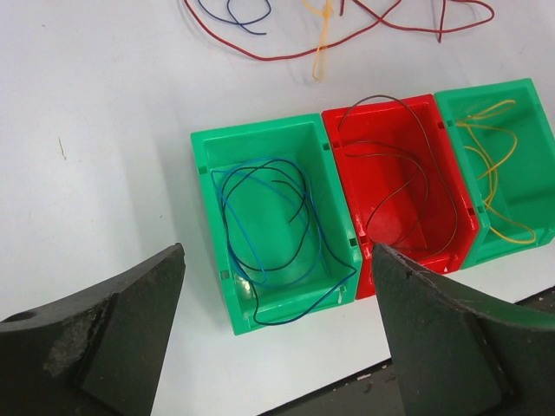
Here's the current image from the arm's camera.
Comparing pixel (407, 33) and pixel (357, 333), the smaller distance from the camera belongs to pixel (357, 333).
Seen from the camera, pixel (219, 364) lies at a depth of 13.1 inches.
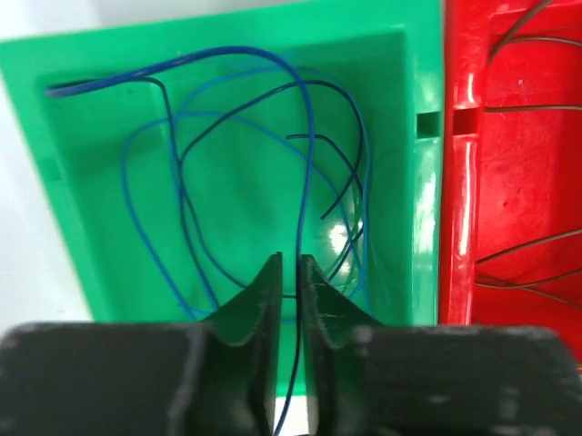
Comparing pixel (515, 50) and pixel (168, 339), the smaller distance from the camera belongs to pixel (168, 339).
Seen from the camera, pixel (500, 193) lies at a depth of 7.1 inches.
